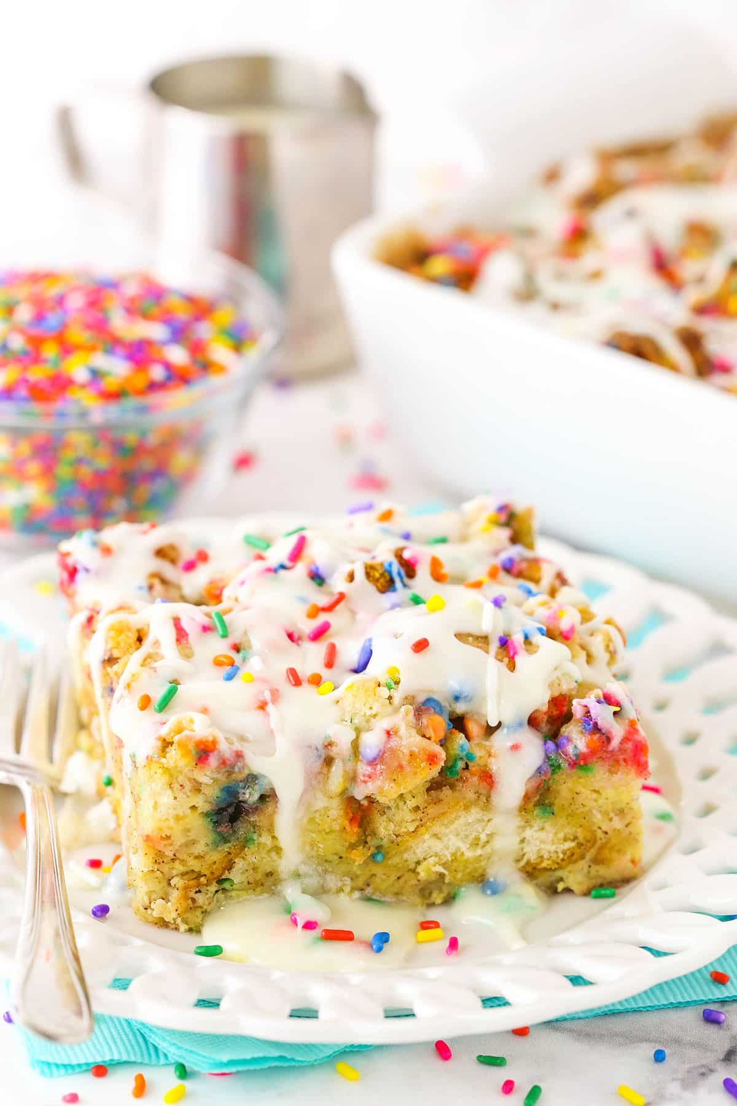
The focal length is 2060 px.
point-to-point distance the fork handle at 49,934–the stainless steel cup at 257,180 = 12.2 in
estimated depth of the stainless steel cup at 257,180 = 24.2 in
the stainless steel cup at 257,180 real width = 3.0 in
distance camera to the fork handle at 49,934 = 14.2 in
